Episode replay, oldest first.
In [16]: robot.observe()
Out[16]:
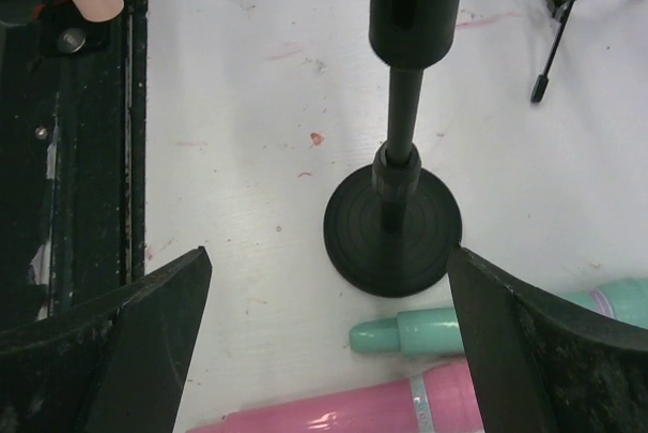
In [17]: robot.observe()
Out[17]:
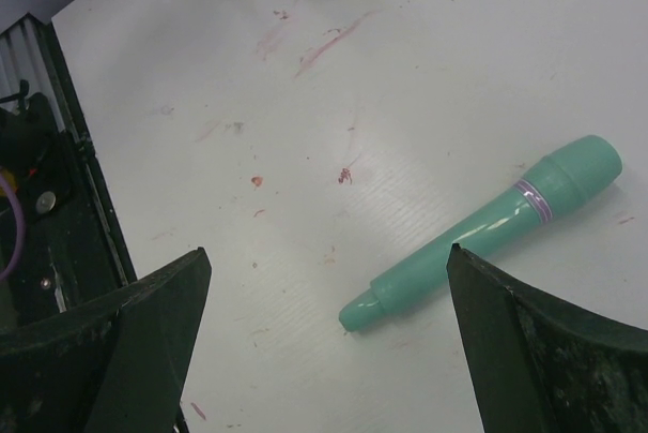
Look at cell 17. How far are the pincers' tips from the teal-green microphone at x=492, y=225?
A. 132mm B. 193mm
B. 193mm
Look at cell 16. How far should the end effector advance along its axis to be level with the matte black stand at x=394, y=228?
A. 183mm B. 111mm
B. 111mm
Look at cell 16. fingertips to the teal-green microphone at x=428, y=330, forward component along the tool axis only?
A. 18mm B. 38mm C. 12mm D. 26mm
B. 38mm
